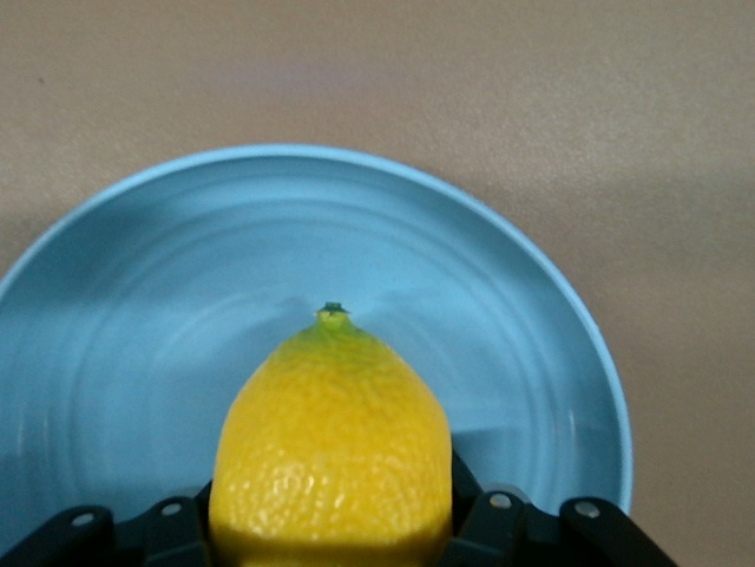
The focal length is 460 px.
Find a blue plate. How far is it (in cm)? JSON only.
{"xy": [143, 310], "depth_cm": 13.9}
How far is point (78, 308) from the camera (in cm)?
13.3
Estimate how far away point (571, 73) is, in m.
0.139
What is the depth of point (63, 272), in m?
0.126
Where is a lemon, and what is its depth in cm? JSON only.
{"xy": [332, 477], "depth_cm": 9.4}
